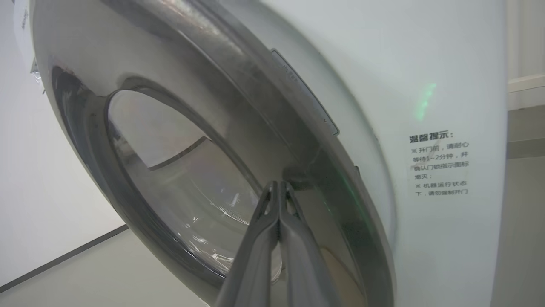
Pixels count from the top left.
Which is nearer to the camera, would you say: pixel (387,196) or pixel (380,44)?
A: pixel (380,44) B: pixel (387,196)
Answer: A: pixel (380,44)
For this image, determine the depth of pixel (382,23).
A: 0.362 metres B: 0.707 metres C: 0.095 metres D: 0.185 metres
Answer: C: 0.095 metres
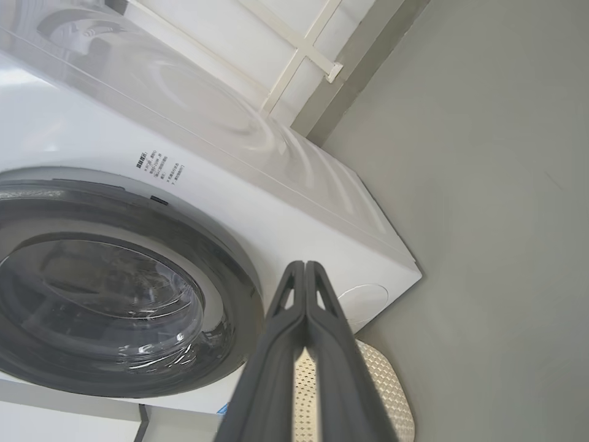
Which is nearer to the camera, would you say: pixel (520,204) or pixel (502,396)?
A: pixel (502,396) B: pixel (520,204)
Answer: A: pixel (502,396)
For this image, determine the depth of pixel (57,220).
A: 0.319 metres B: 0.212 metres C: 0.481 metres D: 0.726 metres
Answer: A: 0.319 metres
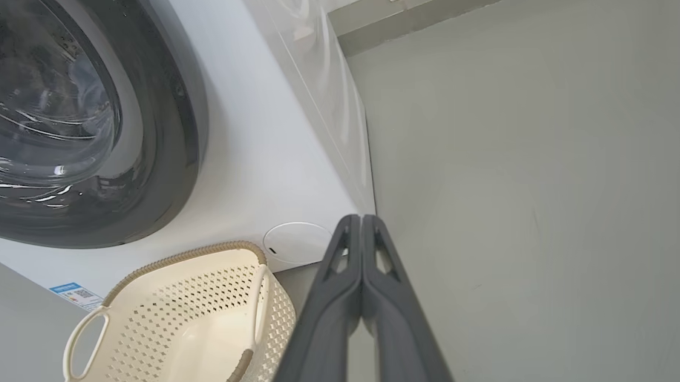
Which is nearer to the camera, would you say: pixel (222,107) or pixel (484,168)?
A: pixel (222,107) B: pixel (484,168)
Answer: A: pixel (222,107)
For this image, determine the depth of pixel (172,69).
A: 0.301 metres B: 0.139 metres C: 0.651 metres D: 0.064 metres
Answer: A: 0.301 metres
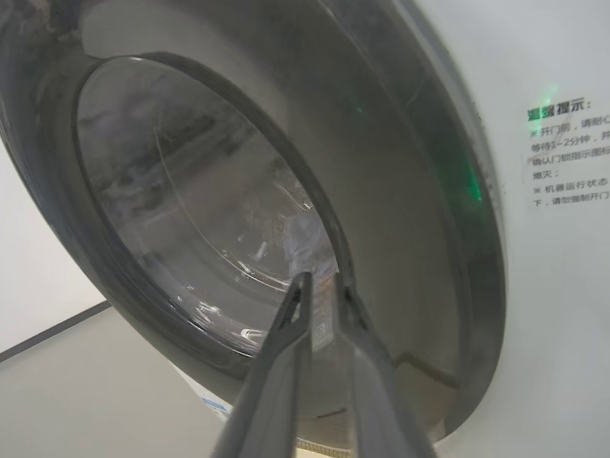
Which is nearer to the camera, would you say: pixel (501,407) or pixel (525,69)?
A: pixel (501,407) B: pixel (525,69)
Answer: B: pixel (525,69)
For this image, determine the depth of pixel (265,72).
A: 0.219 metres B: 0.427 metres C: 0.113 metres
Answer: C: 0.113 metres
